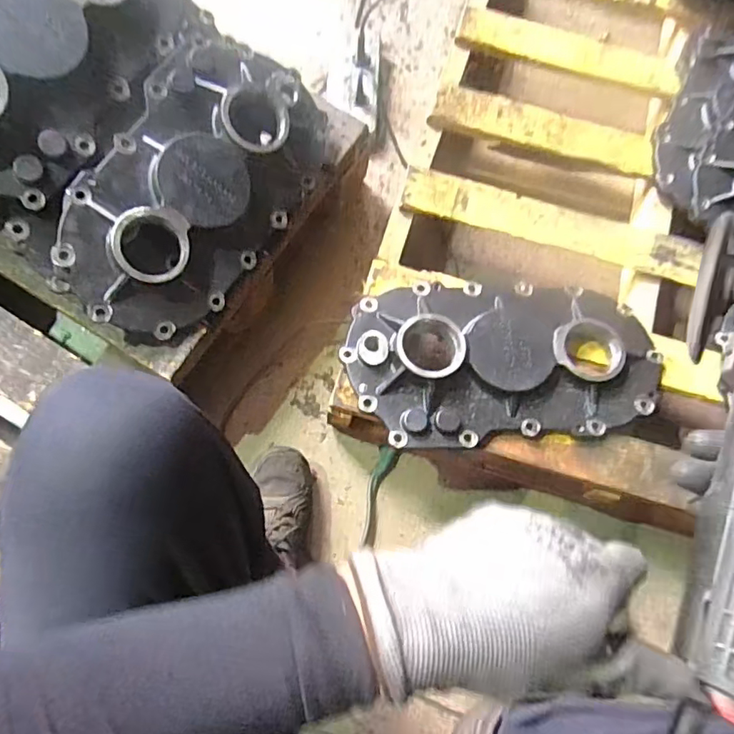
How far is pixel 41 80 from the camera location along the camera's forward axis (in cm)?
61.9

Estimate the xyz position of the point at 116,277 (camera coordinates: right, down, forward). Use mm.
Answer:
(-304, -106, 668)

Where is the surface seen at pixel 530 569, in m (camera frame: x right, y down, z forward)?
(0.072, 0.090, 0.248)

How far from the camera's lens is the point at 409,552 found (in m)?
0.253

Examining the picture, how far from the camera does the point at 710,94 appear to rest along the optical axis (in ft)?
3.050

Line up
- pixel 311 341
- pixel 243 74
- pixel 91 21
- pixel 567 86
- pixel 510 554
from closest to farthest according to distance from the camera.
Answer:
pixel 510 554 → pixel 91 21 → pixel 243 74 → pixel 311 341 → pixel 567 86

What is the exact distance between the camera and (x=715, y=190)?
0.842 meters

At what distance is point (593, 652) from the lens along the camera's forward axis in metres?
0.246

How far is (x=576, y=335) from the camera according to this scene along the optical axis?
30.60 inches

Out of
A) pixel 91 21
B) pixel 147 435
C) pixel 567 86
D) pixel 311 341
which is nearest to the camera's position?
pixel 147 435

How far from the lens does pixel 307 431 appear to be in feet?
2.683

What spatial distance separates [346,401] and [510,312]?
24.4 cm

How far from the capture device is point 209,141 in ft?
2.265

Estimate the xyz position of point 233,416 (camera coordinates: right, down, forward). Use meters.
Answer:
(-0.199, 0.076, 0.814)

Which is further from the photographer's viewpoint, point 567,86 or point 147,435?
point 567,86

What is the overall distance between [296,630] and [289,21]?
1.129m

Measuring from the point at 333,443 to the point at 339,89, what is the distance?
0.618 metres

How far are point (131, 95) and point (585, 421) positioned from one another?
695mm

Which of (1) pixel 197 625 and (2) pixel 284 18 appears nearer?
(1) pixel 197 625

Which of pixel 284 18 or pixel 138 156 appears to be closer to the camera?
pixel 138 156

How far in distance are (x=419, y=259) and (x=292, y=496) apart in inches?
17.15

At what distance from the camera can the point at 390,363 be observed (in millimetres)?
731

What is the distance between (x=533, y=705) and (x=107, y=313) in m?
0.643
